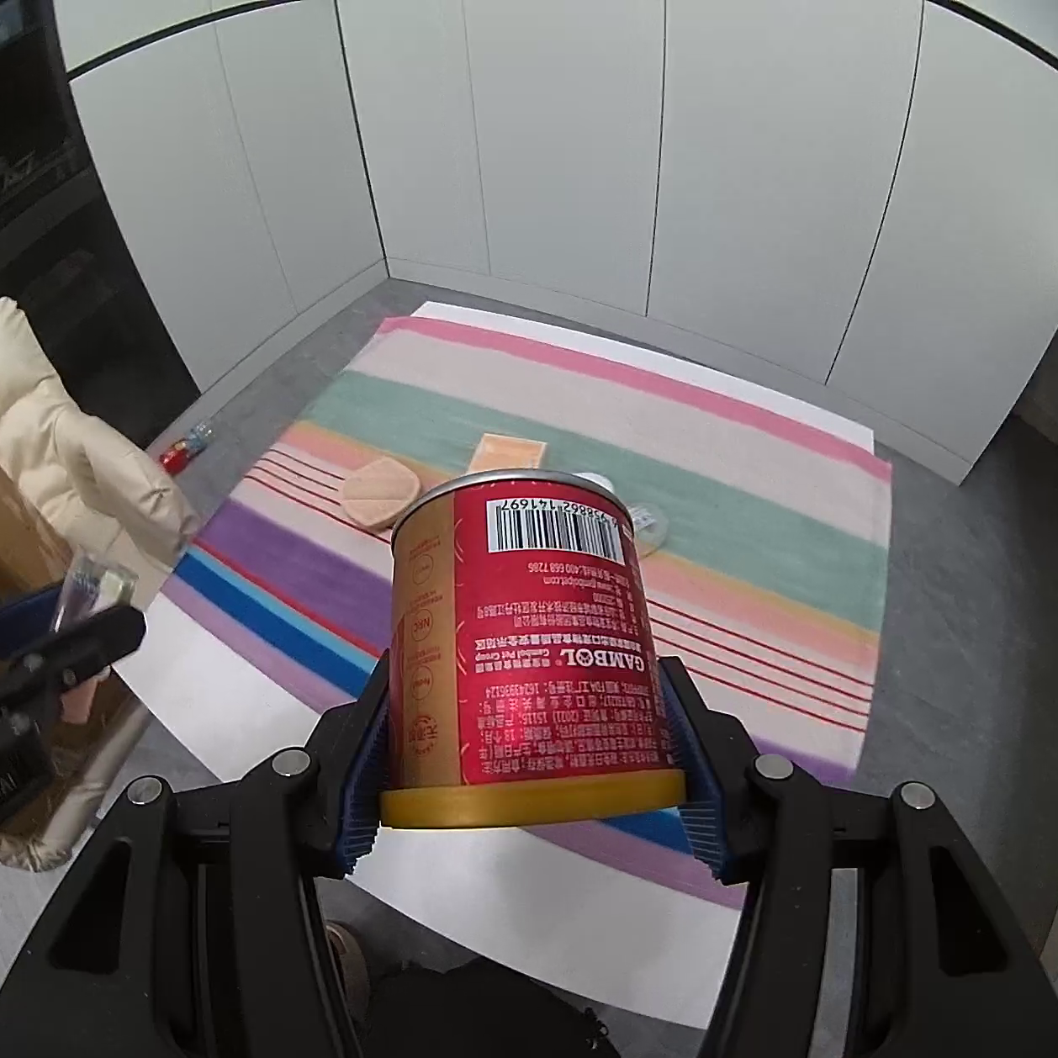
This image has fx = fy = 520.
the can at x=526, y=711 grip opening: 4.8 cm.
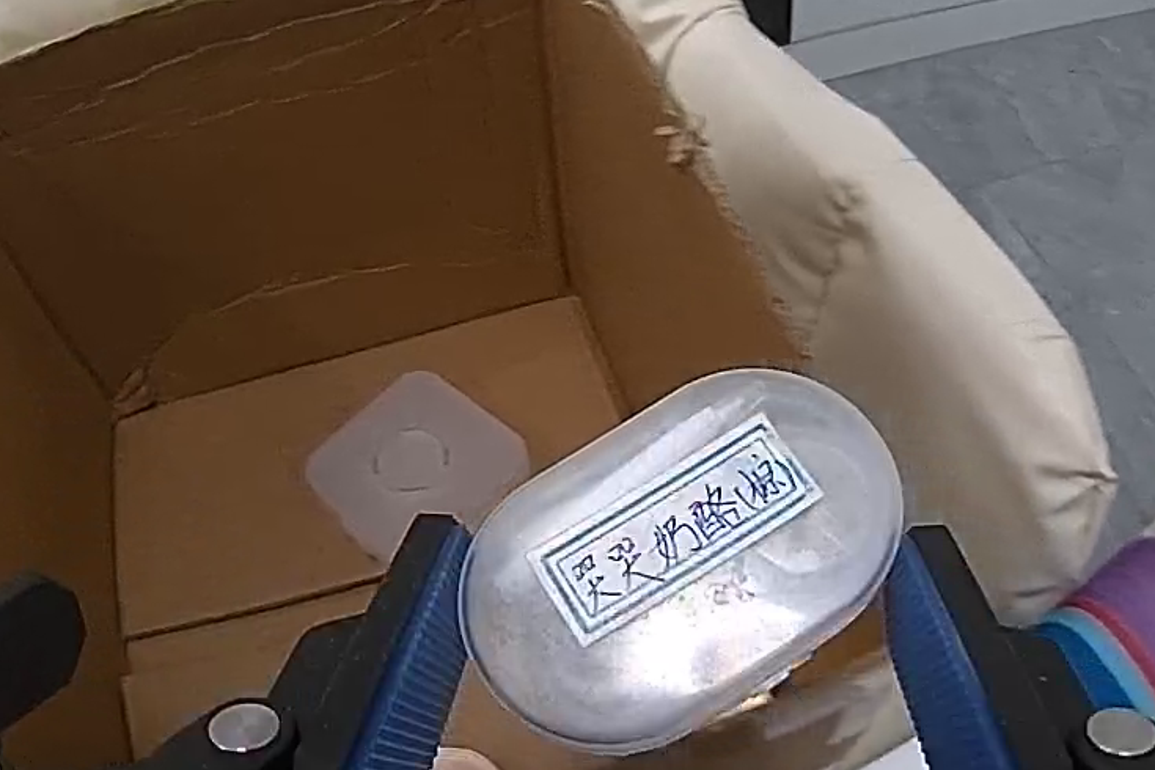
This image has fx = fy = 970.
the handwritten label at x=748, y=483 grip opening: 1.2 cm.
